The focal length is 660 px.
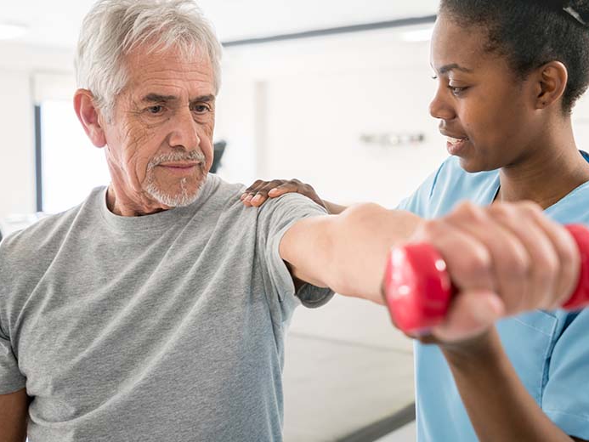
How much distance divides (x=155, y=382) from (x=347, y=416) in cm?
94

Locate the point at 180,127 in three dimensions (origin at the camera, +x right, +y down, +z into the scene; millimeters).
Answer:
(-204, -168, 1179)

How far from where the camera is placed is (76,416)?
1124 mm

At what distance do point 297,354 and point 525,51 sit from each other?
1481 mm

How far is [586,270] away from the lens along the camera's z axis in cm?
45

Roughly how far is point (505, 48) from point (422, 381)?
0.59 metres

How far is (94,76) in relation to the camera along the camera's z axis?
1220 mm

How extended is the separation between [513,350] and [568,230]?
56 cm

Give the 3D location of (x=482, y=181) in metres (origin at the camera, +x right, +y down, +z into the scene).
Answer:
(0.36, -0.08, 1.27)

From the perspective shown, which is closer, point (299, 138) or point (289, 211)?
point (289, 211)

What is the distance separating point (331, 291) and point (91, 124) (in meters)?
0.61

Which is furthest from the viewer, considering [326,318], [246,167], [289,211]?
[246,167]

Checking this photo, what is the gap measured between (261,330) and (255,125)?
7.52m

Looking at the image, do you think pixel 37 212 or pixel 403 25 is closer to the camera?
pixel 403 25

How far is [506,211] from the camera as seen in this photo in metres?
0.45

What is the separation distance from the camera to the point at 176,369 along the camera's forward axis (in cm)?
105

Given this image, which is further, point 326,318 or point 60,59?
point 60,59

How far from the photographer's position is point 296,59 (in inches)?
311

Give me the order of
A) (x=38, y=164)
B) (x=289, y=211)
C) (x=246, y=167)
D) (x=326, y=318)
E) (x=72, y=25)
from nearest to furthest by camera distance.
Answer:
1. (x=289, y=211)
2. (x=326, y=318)
3. (x=72, y=25)
4. (x=38, y=164)
5. (x=246, y=167)

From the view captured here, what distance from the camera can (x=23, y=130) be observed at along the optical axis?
699cm

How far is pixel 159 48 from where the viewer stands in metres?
1.14

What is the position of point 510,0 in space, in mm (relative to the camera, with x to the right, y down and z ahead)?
(343, -350, 1045)

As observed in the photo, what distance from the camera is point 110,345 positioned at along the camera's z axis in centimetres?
111
